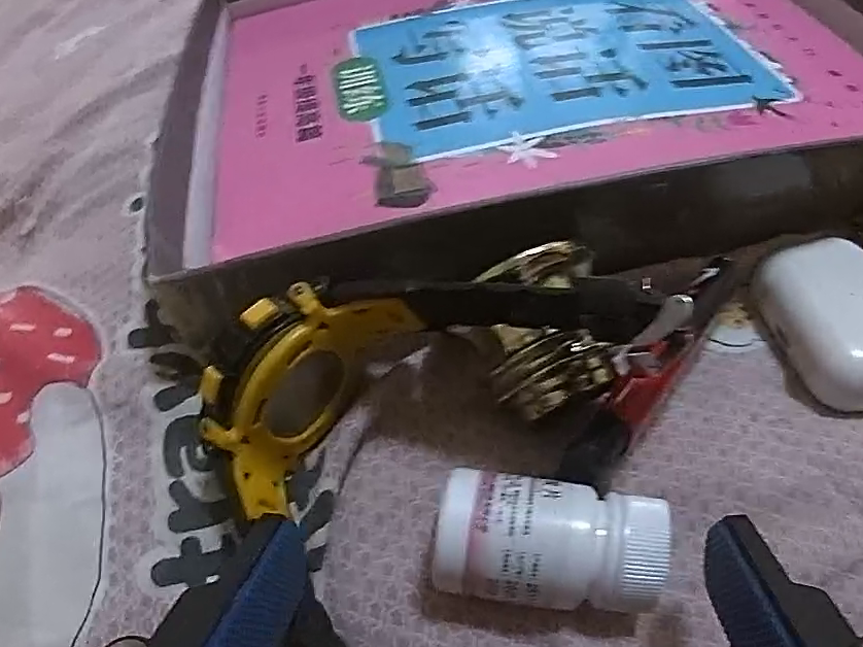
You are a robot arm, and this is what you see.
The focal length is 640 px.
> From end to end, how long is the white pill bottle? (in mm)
Approx. 47 mm
